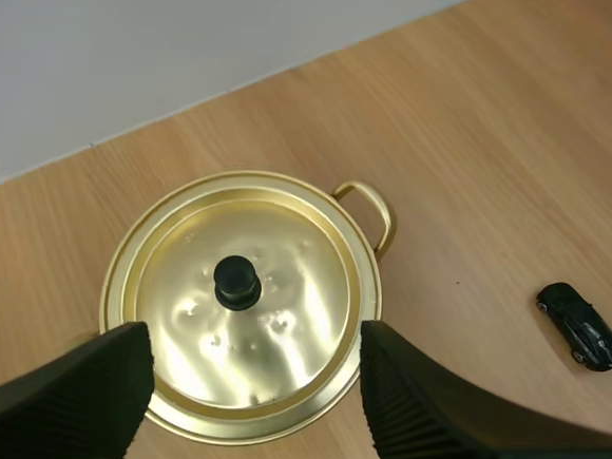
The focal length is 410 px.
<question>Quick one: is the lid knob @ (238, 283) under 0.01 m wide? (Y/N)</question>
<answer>N</answer>
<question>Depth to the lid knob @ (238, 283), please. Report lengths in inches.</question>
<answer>About 8.7 in from the camera.</answer>
